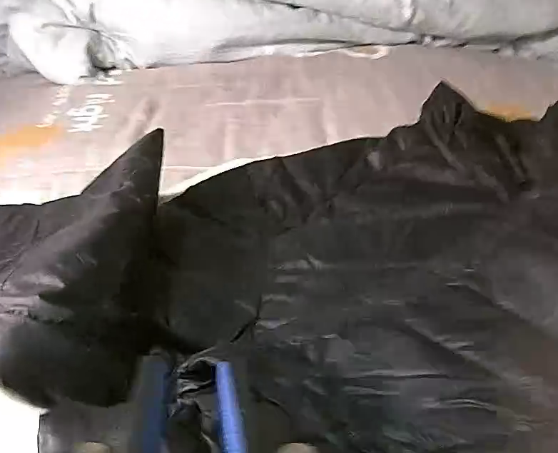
1. Which is closest to the camera between the spot at pixel (103, 48) and the spot at pixel (85, 129)?
The spot at pixel (85, 129)
2. Given 40cm, is the spot at pixel (196, 338) nearer the camera than that? Reply YES or NO.
YES
3. Let me check the distance from the spot at pixel (58, 129) to the spot at pixel (196, 338).
Around 35.2cm
